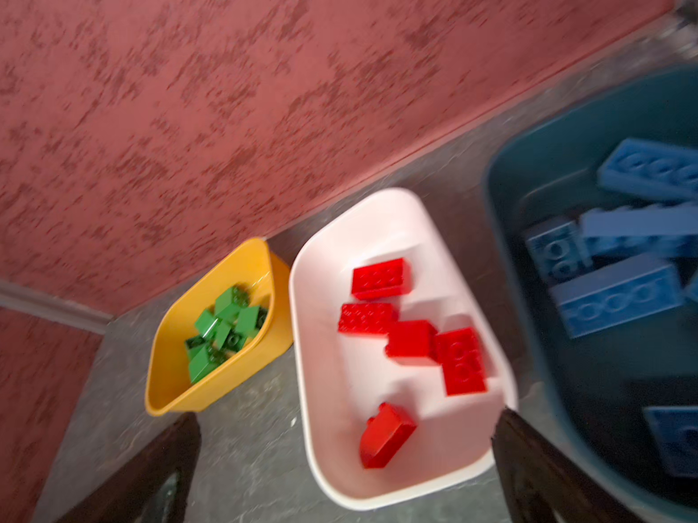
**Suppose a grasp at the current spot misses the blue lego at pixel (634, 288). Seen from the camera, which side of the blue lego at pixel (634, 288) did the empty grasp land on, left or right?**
Left.

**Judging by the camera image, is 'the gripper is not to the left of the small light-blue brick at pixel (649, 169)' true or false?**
False.

